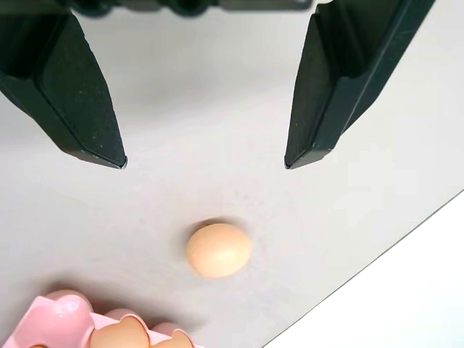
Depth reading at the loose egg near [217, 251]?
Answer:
I'd say 19.4 cm.
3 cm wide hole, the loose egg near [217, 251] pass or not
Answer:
no
